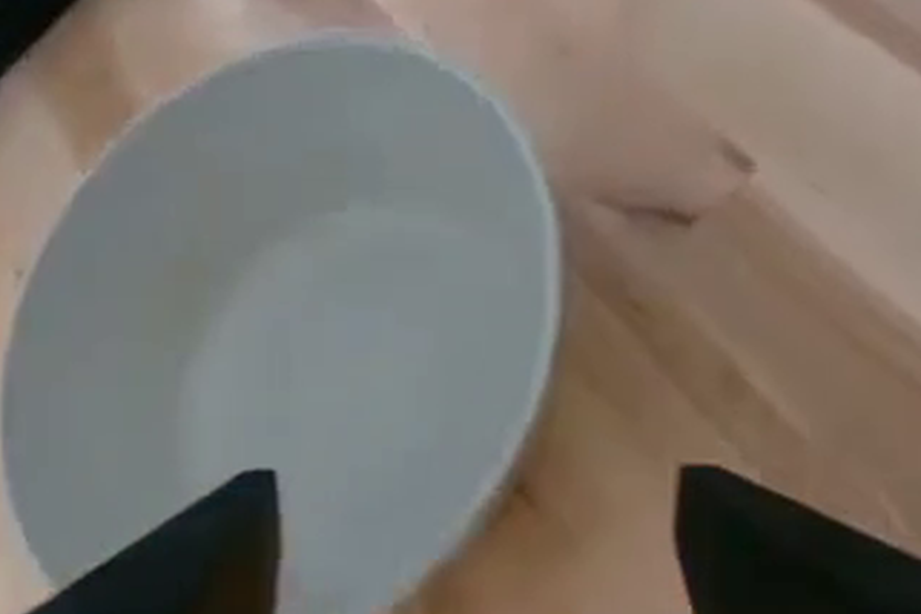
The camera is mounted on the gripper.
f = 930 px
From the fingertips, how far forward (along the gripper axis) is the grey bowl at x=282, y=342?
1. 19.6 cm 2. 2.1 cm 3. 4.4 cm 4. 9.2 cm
1.
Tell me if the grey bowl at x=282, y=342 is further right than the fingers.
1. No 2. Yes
1.
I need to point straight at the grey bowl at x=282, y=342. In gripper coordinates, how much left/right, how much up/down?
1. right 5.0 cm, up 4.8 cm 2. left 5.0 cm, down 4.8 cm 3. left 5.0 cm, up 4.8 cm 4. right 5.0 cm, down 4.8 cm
2.
